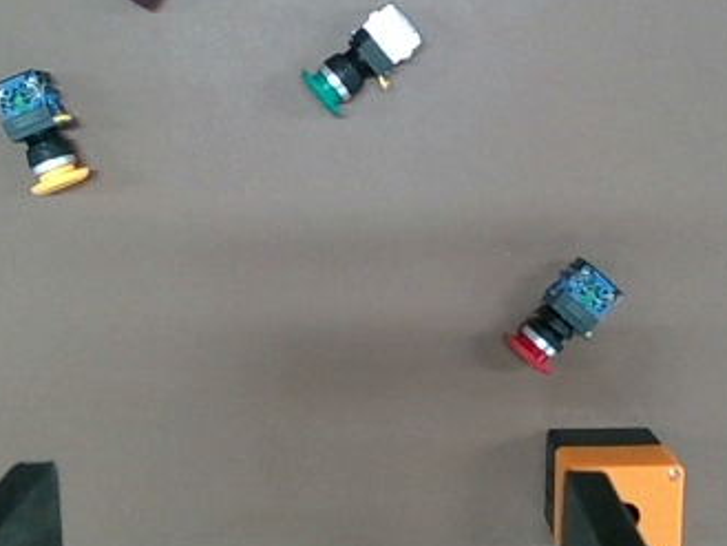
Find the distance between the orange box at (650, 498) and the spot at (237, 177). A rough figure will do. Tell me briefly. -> The distance is about 14 inches.
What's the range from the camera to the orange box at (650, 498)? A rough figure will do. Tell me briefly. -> Roughly 22 inches from the viewpoint.
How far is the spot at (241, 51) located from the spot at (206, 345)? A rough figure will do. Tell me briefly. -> It comes to 8 inches.
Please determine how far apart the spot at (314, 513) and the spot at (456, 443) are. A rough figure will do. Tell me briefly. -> I'd say 5 inches.
